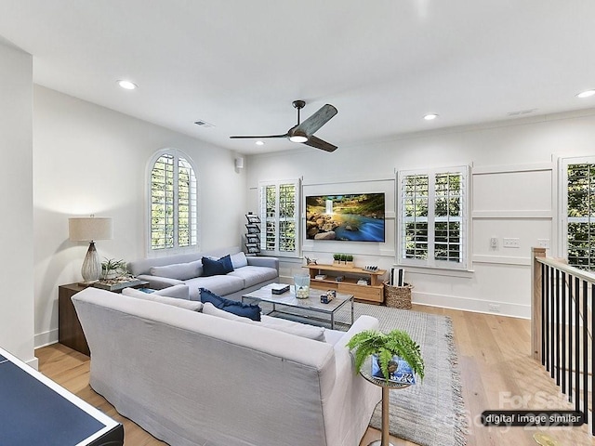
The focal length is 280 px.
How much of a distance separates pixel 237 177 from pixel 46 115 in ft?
10.6

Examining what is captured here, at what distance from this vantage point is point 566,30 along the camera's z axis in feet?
6.95

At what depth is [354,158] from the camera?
202 inches

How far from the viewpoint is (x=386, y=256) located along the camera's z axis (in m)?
4.84

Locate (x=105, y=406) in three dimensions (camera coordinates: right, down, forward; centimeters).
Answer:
(-141, 135, 208)

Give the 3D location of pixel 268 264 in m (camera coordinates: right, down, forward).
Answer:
(-0.54, 0.77, 5.24)

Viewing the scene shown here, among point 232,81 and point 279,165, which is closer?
point 232,81

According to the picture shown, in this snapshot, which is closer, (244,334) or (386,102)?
(244,334)

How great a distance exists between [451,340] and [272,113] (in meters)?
3.54

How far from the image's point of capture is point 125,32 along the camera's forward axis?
2150 millimetres

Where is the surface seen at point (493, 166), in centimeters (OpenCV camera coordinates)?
(283, -81, 409)

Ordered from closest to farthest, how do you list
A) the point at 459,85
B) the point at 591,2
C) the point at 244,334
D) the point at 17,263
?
the point at 244,334 → the point at 591,2 → the point at 17,263 → the point at 459,85

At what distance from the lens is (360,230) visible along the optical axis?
4.99 metres

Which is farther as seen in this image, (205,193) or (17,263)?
(205,193)

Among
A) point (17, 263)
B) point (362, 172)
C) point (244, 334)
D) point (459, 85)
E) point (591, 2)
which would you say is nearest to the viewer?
point (244, 334)

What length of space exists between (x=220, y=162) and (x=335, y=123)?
2.47 metres

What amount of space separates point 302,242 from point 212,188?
201cm

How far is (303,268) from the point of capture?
5.46 metres

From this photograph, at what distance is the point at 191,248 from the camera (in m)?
4.87

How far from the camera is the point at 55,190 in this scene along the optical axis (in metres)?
3.16

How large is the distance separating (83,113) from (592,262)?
21.6 feet

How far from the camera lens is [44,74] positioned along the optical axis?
281 cm

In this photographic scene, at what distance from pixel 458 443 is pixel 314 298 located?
6.07 feet
